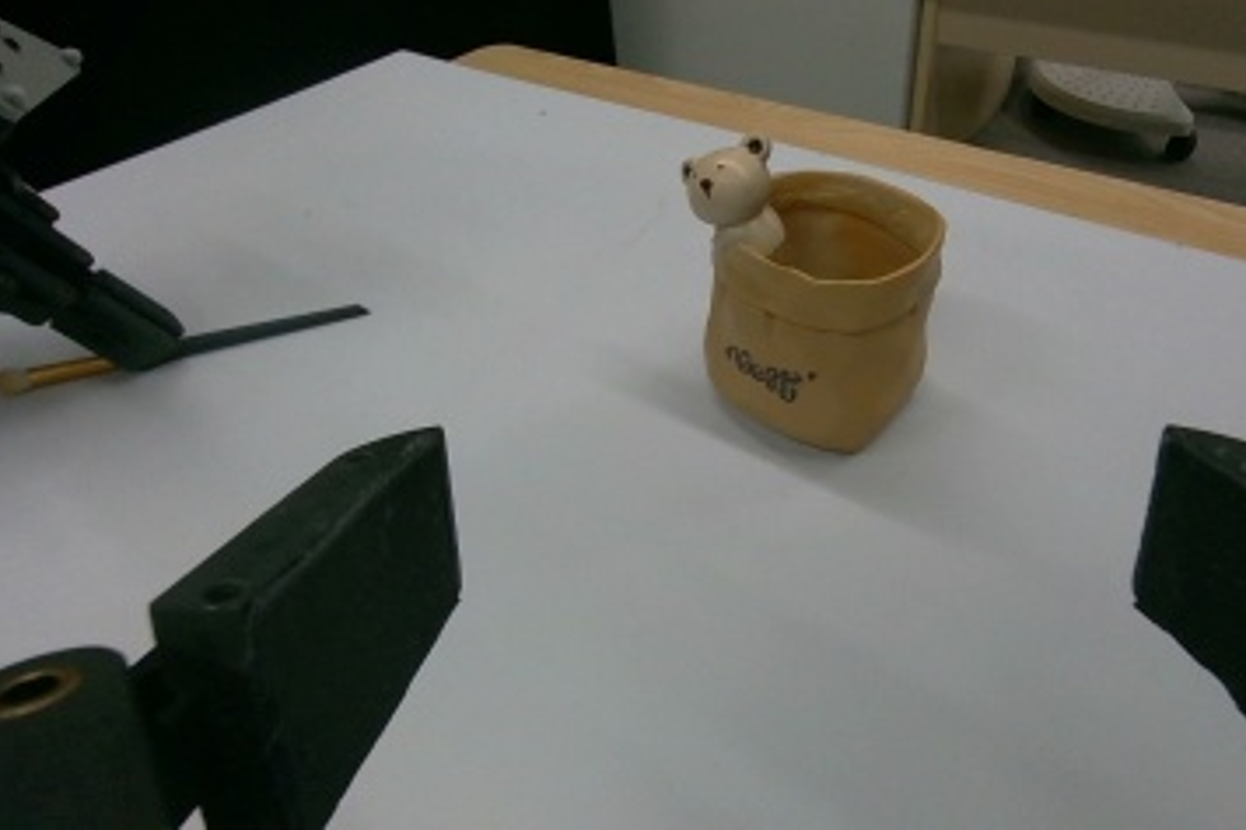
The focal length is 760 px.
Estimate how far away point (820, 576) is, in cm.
24.5
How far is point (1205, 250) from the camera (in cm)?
39.8
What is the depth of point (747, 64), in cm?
162.0
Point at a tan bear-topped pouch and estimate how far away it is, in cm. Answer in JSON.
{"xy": [813, 344], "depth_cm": 25.0}
